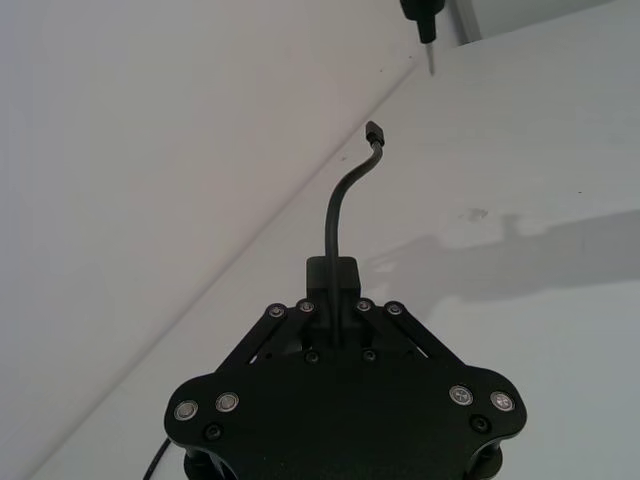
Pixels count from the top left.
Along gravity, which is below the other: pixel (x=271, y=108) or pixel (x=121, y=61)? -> pixel (x=271, y=108)
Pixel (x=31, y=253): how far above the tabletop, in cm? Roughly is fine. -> ~17 cm
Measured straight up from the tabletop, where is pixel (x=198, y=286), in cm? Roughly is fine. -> ~0 cm
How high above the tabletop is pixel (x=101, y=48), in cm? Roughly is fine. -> ~29 cm
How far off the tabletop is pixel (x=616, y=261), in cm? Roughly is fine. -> ~0 cm
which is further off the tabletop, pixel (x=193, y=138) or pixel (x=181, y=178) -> pixel (x=193, y=138)
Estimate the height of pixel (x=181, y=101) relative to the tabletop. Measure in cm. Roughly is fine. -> ~20 cm
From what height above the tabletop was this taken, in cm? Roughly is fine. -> ~24 cm
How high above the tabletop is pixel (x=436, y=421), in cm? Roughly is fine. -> ~16 cm
